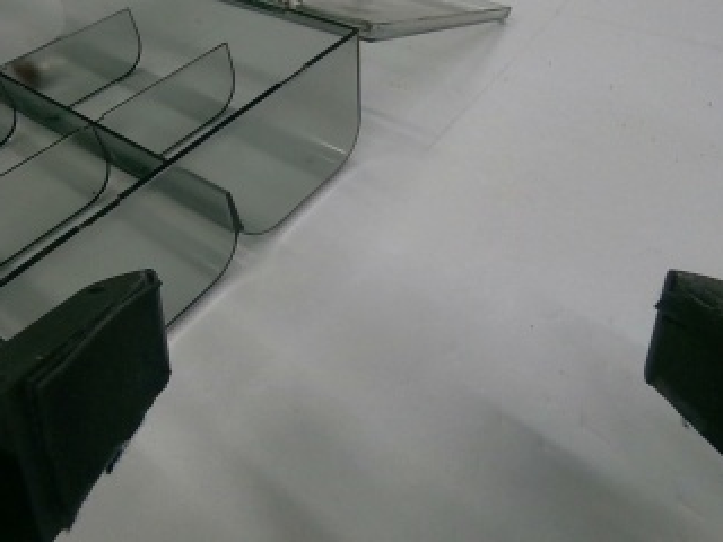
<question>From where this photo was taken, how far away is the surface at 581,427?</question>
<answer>11.3 centimetres</answer>
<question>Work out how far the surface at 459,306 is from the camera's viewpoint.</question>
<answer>13.6 centimetres</answer>
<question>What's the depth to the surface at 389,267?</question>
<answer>14.5 centimetres</answer>
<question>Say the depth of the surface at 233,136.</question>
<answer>12.0 centimetres</answer>
